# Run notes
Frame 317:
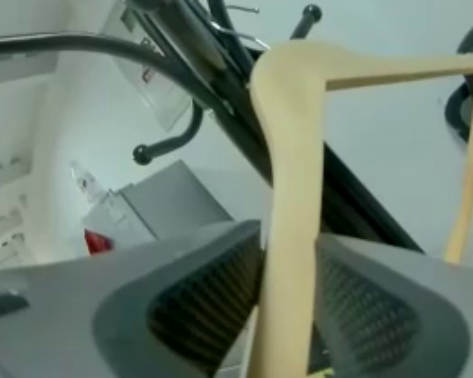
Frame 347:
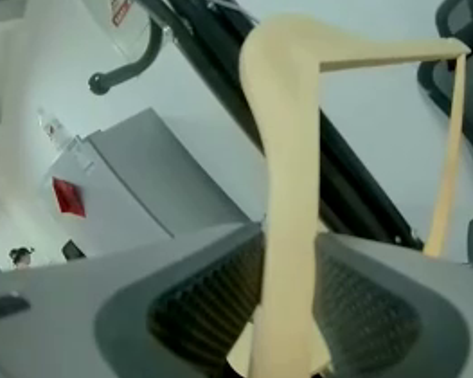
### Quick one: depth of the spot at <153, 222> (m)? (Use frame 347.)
Close to 1.024 meters.

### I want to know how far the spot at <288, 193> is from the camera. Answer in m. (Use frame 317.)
I'd say 0.125 meters.

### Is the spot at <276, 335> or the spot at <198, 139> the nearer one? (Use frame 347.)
It looks like the spot at <276, 335> is nearer.

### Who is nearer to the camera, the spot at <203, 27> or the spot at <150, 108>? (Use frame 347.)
The spot at <203, 27> is closer.

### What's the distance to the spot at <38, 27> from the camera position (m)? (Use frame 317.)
About 1.562 meters.

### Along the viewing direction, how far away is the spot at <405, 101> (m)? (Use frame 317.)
Around 0.652 meters.

